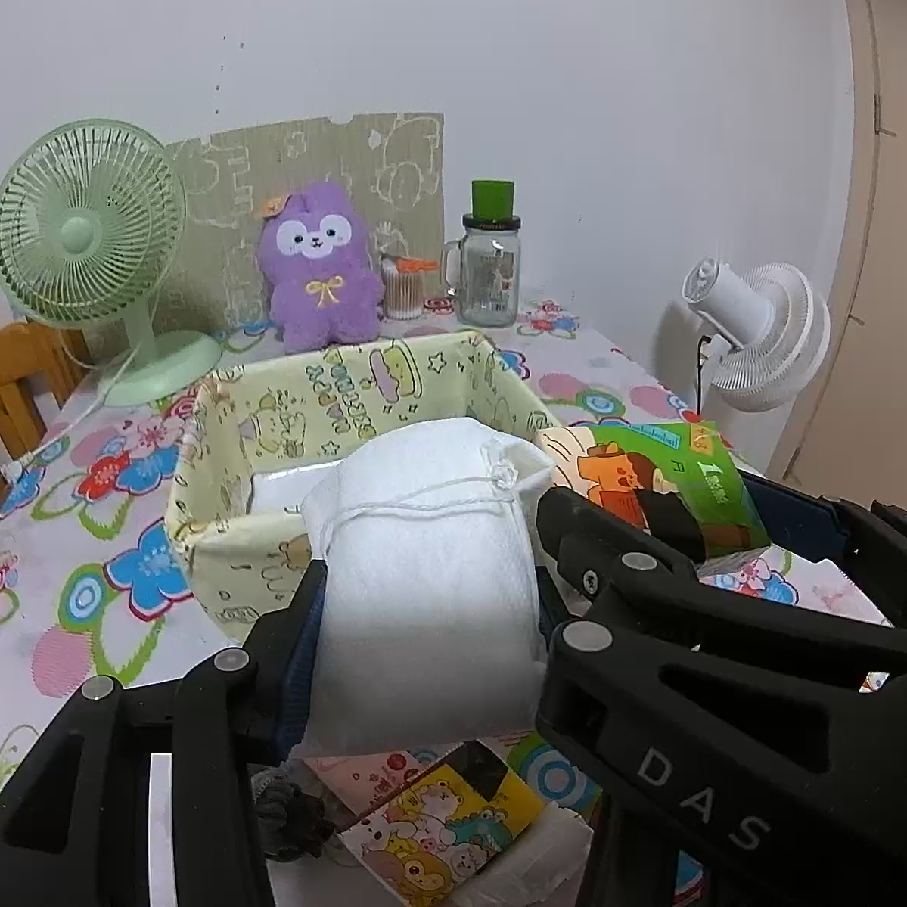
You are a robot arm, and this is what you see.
Query: Making a collage where they overlap and the real depth order is kept, which of the purple plush or the white drawstring pouch goes behind?
Result: the purple plush
Query: If the picture were rotated 90 degrees to the right, would the green fan sit below or above the purple plush?
Result: above
Query: Towing the white drawstring pouch and the green fan away from the lens together, is the green fan the trailing one?
Result: no
Query: The white drawstring pouch is not as close as the green fan to which side edge of the photo, right or left?
Result: left
Query: If the purple plush and the green fan were slid sideways until both sat on one line of sight from the camera, which would block the view of the other, the purple plush or the green fan?
Result: the green fan
